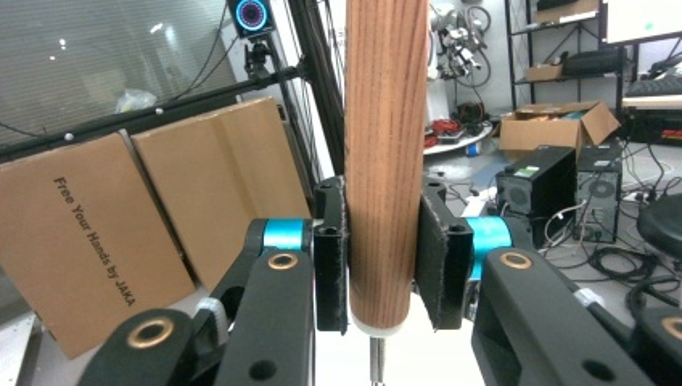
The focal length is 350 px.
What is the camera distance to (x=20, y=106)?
1.939m

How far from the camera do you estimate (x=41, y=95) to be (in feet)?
6.493

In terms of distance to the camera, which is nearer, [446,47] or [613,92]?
[613,92]

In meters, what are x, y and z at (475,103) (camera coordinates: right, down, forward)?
(1.190, -0.785, 3.105)

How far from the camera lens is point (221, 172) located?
1.862 m

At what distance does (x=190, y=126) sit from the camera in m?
1.747

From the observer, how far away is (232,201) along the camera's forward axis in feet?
6.290

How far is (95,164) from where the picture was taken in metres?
1.590

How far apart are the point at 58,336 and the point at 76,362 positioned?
15.5 cm

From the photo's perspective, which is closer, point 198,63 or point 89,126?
point 89,126

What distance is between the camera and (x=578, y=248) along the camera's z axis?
1.492 m

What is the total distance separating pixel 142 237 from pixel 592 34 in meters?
3.161

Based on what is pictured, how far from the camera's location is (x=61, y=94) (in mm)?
2030

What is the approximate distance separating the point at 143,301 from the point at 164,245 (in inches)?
11.97

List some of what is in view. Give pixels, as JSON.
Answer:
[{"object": "wooden handle", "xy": [385, 161]}]

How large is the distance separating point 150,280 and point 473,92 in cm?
299.9

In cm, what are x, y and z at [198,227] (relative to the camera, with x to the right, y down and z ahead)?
(-75.0, 18.7, 183.1)

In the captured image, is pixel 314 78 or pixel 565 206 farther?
pixel 565 206
